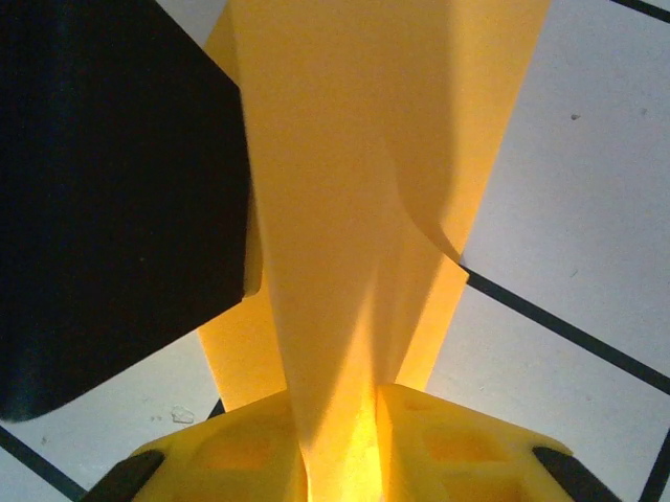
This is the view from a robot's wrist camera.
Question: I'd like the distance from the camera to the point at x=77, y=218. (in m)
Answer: 0.048 meters

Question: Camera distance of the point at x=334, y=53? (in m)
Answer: 0.122 meters

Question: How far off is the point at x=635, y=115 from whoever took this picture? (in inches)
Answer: 4.6 inches

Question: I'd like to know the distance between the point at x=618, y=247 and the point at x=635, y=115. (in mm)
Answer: 40 millimeters

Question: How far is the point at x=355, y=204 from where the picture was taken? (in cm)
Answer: 11.3 centimeters

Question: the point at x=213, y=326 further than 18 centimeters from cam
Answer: nope

